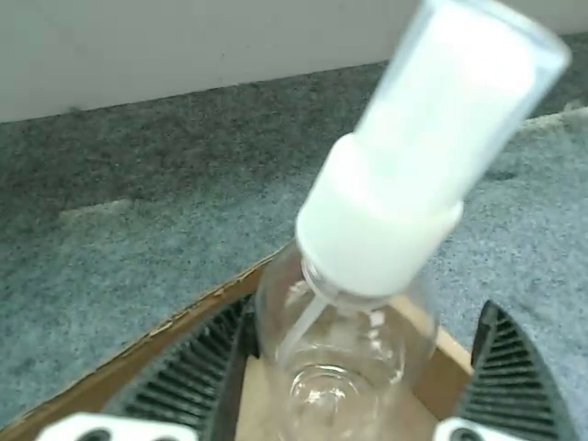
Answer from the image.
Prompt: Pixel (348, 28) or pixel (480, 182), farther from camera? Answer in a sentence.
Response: It's pixel (348, 28).

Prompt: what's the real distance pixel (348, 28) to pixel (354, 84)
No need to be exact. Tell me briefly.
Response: Approximately 0.04 m.

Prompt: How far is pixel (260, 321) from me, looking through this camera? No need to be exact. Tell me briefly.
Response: 0.10 m from the camera.

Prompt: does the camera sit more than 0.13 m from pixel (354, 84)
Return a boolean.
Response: true

